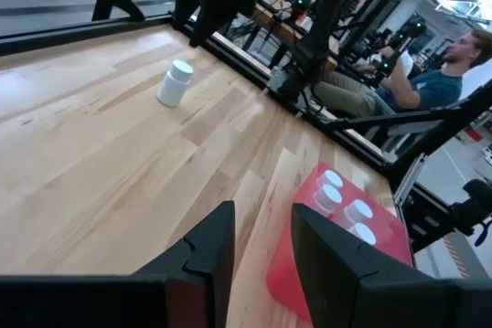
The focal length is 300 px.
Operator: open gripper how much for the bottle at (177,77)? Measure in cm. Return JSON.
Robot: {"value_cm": 3.7}
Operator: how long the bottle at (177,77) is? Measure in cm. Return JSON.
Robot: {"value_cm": 7.7}
